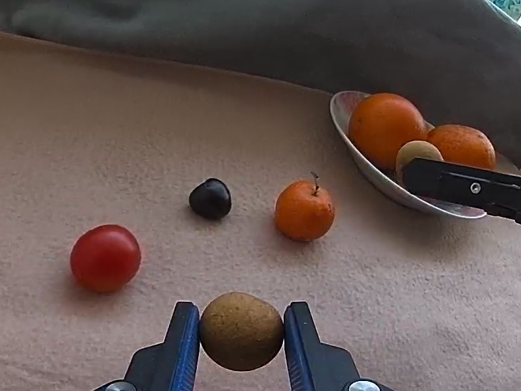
After rotating the frame by 180°, which direction from the red tomato at <104, 257>, right or left, would you look to find the similar fruit at <303, 215>? left
If you read the image row by row starting at the top edge, which of the small brown round fruit at <240, 329> or the red tomato at <104, 257> comes up first? the red tomato
Between the red tomato at <104, 257> and the similar fruit at <303, 215>, which would max() with key set to pixel x return, the red tomato at <104, 257> or the similar fruit at <303, 215>? the similar fruit
